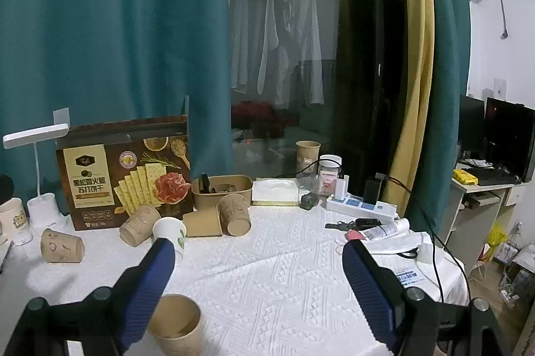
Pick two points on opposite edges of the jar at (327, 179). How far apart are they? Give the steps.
True span ≈ 11.8 cm
Edges: (326, 195), (331, 155)
Apparent span = √((331 - 326)² + (195 - 155)²) = 40 px
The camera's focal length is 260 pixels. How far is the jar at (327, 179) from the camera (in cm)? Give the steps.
Distance = focal length × true span / apparent span = 260 × 11.8 / 40 = 76.7 cm
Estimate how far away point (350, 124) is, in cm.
123.5
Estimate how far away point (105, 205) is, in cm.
53.6
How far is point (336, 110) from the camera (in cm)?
129.6
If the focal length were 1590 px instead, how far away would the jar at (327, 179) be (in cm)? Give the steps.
Distance = focal length × true span / apparent span = 1590 × 11.8 / 40 = 469.1 cm
